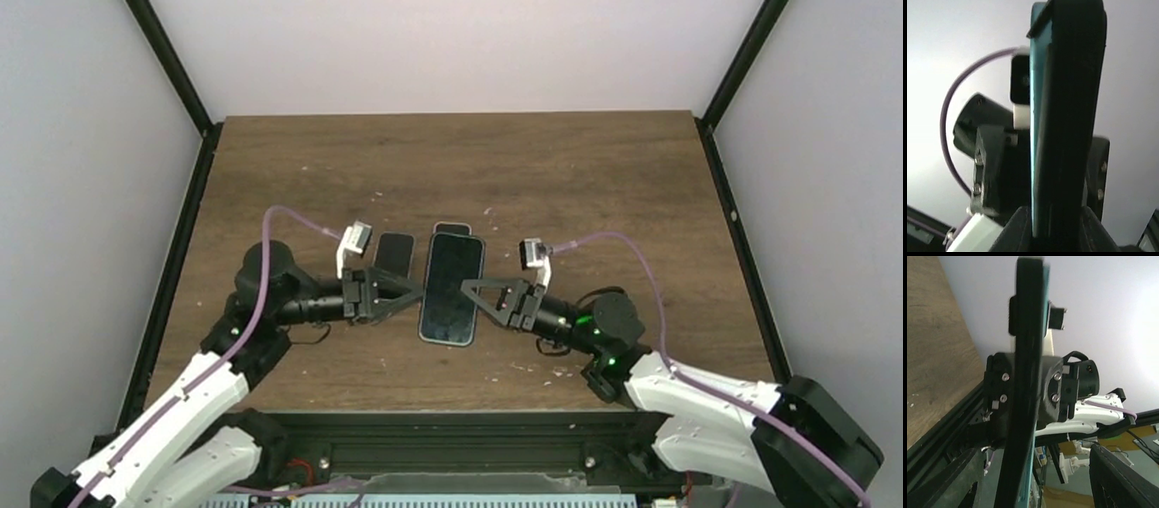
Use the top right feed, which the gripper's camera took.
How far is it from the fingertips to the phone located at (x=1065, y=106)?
4.4 centimeters.

